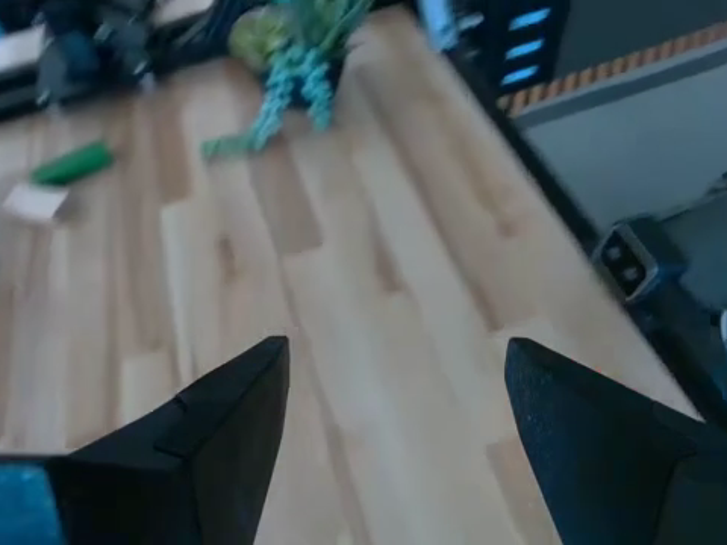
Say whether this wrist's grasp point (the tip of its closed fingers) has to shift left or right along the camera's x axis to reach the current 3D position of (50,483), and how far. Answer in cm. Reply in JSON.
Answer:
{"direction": "left", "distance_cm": 3.2}

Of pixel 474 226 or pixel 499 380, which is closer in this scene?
pixel 499 380

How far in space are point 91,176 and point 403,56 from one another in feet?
1.129

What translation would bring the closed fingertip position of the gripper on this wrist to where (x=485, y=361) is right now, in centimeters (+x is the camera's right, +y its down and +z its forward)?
(7.4, 4.1, 22.8)

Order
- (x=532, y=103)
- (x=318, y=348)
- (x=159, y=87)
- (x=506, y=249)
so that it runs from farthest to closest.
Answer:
(x=532, y=103), (x=159, y=87), (x=506, y=249), (x=318, y=348)

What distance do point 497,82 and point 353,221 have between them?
1.378 ft

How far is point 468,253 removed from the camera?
0.385 m

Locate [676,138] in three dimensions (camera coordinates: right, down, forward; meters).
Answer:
(0.961, -0.412, 1.498)

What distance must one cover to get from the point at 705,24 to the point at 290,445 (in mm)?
2014

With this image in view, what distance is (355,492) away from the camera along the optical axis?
11.90 inches

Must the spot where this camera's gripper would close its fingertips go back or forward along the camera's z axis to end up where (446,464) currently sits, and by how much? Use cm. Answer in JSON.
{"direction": "forward", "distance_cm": 19.6}

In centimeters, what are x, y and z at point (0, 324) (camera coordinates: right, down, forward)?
(-30.2, 4.3, 40.3)

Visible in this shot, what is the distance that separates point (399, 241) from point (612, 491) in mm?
332

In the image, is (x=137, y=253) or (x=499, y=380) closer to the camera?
(x=499, y=380)

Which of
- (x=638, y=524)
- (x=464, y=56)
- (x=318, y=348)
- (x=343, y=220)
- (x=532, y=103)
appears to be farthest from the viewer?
(x=532, y=103)

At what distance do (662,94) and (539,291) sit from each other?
1.620 metres

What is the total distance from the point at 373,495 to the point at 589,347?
175 mm

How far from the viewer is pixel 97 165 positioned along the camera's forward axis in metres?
0.486

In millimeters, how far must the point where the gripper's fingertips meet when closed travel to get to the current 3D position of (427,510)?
223

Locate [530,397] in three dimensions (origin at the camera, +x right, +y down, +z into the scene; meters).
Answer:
(0.033, 0.024, 0.095)

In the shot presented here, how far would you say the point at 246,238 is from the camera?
0.420m

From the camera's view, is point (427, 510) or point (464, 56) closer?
point (427, 510)

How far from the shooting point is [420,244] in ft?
1.295

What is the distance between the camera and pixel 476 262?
37.9cm

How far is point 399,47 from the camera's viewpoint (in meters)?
0.535

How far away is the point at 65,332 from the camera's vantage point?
1.284 ft

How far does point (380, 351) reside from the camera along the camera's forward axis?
1.148 ft
